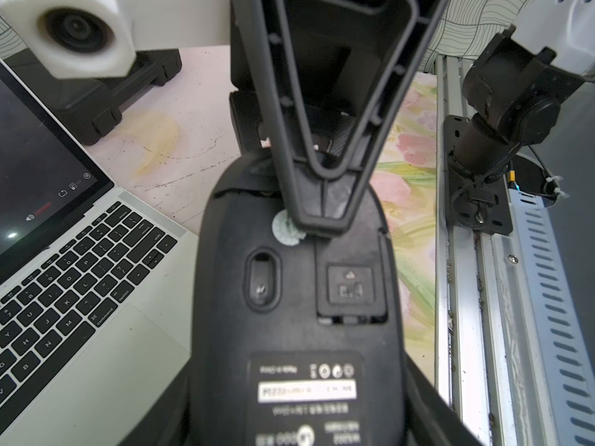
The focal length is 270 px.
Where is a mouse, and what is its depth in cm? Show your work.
Pixel: (291, 300)
Edges: (193, 297), (398, 297)
Size in the image = 398 - 193 = 205 px
True size ≈ 5.5 cm
Depth = focal length · true size / size in the image = 270 · 5.5 / 205 = 7.2 cm
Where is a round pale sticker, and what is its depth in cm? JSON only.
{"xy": [285, 227], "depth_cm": 7.4}
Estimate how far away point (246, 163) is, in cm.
8.1
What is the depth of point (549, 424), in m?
0.212
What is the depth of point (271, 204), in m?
0.077
